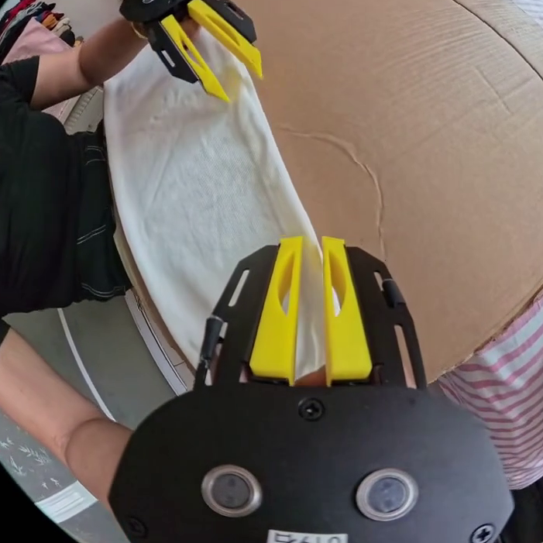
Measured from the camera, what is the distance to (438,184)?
215 millimetres

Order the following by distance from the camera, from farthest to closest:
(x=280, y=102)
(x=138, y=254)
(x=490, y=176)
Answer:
(x=138, y=254), (x=280, y=102), (x=490, y=176)

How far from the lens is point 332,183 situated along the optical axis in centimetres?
26.5

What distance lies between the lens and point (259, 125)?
0.281 metres

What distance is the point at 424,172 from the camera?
220mm

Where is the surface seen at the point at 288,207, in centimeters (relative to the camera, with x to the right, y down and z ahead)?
(2.2, -8.4, 28.4)

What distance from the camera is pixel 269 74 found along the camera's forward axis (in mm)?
278

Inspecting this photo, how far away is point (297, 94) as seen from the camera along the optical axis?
0.267 metres

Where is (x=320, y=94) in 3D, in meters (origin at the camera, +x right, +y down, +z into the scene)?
(0.063, -0.264, 0.255)

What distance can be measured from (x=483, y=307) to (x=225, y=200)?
1.347ft

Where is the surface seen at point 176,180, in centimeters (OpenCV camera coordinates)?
(-17.3, -15.2, 35.2)

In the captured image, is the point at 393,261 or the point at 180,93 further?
the point at 180,93

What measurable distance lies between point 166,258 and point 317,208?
269mm

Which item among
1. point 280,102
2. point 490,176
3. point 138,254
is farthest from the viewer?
point 138,254

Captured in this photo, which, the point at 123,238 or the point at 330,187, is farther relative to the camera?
the point at 123,238

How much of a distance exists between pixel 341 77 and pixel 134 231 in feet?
1.512

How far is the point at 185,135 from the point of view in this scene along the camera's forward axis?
1.113 feet

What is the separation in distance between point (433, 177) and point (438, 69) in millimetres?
207

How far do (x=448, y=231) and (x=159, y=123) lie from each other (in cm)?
55.2

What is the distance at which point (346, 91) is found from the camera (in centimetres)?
24.1

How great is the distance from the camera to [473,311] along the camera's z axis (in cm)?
21.5

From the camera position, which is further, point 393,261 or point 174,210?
point 174,210

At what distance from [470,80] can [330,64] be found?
9.59 inches
